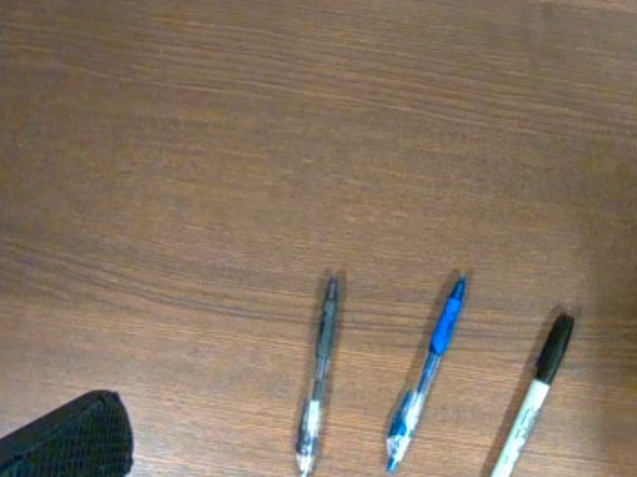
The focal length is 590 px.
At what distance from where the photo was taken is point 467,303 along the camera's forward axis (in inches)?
16.54

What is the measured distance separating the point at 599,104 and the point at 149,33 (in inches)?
13.72

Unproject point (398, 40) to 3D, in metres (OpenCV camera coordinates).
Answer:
(0.061, -0.152, 0.442)

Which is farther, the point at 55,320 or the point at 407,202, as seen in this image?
the point at 55,320

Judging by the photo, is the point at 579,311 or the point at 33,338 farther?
the point at 33,338

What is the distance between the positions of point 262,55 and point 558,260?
271 millimetres

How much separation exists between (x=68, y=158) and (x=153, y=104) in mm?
75

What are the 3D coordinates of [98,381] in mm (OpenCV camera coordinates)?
(-153, 102, 457)

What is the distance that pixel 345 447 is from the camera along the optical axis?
427 mm

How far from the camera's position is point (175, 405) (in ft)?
1.468

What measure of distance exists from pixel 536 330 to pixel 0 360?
38.6 centimetres

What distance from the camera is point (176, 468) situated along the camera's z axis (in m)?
0.444

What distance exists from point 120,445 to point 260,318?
34.2 cm

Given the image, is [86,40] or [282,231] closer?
[282,231]

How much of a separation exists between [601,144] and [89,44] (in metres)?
0.397

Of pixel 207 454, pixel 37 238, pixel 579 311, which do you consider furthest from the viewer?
pixel 37 238

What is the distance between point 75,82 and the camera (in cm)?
47.7

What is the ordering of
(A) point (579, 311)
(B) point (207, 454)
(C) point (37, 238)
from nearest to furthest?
(A) point (579, 311)
(B) point (207, 454)
(C) point (37, 238)

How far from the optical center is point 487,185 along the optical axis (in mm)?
424

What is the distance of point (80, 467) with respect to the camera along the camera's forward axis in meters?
0.090

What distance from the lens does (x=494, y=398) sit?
0.413 meters

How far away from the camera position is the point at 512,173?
1.382 feet

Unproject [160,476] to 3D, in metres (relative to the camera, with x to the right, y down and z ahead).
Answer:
(-0.108, 0.167, 0.446)
